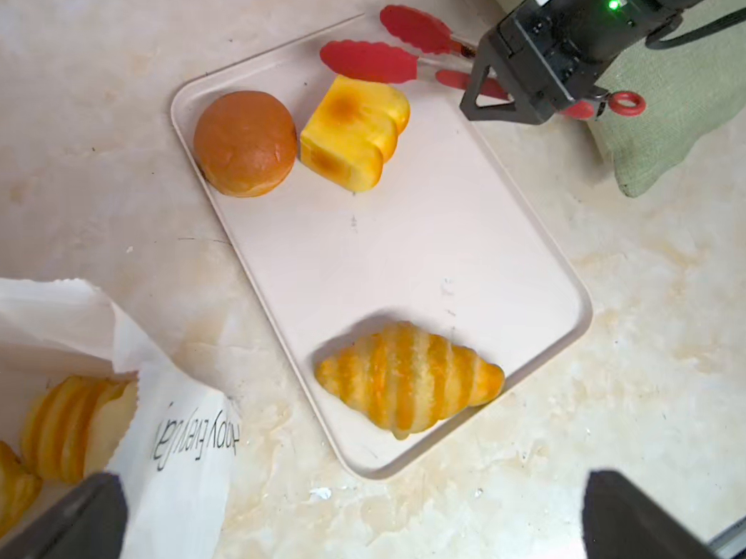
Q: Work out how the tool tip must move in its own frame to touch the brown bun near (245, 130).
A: left by 91 mm, then down by 33 mm, then forward by 349 mm
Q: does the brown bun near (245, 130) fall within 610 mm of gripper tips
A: yep
